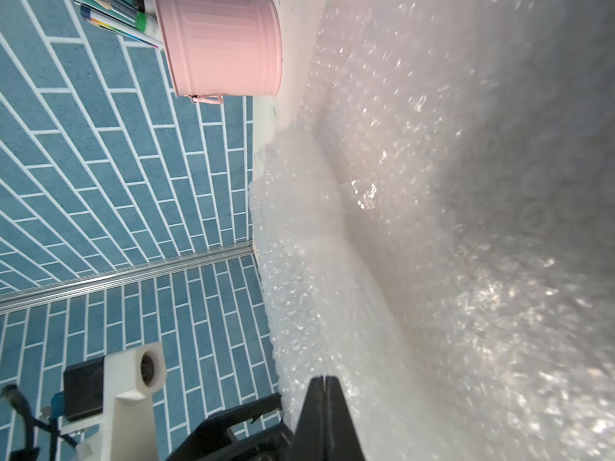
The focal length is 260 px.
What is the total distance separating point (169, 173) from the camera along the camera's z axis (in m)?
0.57

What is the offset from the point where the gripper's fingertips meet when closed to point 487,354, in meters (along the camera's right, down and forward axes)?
(0.078, 0.000, 0.021)

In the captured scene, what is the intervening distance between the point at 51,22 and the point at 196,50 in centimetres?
23.5

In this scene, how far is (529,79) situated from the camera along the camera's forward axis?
3.32 inches

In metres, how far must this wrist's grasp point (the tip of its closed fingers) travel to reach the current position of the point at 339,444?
0.03

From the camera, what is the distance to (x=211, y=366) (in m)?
0.70

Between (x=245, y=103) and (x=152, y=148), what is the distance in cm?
19.8

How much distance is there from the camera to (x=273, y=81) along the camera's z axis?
0.32m

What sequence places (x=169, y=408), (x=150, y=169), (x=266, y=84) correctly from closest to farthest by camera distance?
(x=266, y=84)
(x=150, y=169)
(x=169, y=408)

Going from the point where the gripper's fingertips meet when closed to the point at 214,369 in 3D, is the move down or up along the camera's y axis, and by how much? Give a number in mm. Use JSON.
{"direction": "down", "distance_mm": 296}

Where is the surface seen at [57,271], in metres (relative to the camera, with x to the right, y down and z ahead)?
(-0.643, 0.100, 0.695)

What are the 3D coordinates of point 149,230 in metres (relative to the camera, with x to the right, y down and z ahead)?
(-0.408, 0.002, 0.692)

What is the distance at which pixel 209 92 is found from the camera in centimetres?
31.3

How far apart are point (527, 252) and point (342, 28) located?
170 mm

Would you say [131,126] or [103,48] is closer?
[103,48]

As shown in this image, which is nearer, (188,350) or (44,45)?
(44,45)

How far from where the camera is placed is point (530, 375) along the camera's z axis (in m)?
0.10

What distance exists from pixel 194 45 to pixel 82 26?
21.5cm

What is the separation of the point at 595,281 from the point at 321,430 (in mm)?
93

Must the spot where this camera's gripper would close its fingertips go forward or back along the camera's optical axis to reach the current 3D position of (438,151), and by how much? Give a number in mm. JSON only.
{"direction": "forward", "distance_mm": 28}

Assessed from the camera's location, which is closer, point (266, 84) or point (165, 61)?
point (266, 84)

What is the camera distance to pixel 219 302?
79.0 cm

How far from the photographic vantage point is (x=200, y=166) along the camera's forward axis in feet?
1.92

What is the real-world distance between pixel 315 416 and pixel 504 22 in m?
0.14

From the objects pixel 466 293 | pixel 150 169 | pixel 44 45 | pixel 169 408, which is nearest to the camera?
pixel 466 293

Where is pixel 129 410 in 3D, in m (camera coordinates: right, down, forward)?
(-0.115, 0.109, 0.170)

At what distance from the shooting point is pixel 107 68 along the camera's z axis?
1.311ft
